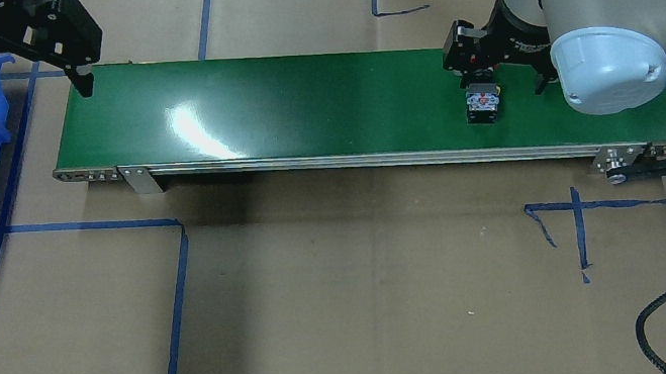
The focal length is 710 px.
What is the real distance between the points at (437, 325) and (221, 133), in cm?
34.9
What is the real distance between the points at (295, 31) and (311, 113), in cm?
19.6
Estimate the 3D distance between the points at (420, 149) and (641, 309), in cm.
31.5
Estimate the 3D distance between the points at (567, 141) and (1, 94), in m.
0.745
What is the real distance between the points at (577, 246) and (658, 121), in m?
0.174
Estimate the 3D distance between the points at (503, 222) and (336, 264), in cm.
21.3
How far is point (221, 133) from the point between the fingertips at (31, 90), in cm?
30.7
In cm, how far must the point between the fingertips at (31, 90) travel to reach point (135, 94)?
33.3
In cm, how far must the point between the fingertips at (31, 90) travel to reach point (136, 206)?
34.6
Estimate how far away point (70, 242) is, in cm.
89.3
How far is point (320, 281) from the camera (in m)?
0.850
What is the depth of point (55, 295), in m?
0.865
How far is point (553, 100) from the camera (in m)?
0.862
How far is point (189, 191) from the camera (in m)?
0.913
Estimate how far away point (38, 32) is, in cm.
51.6
